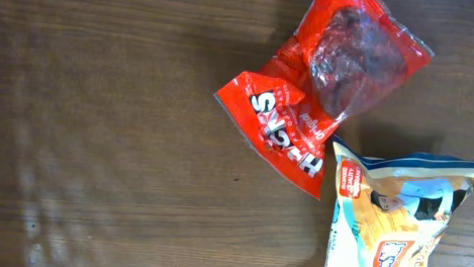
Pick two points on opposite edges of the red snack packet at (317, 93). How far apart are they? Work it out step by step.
Physical size ≈ 14.0 cm
Edges: (259, 154), (390, 17)
Size in pixels = sqrt((390 - 259)^2 + (154 - 17)^2) = 190 px
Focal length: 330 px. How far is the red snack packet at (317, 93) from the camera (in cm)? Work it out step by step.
Distance from the camera = focal length * physical size / size in pixels = 330 * 14.0 / 190 = 24.3 cm
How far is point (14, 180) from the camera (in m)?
0.290
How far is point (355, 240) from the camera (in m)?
0.261
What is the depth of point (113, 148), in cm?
28.7
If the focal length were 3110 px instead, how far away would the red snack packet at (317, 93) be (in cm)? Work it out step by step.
Distance from the camera = focal length * physical size / size in pixels = 3110 * 14.0 / 190 = 229.2 cm
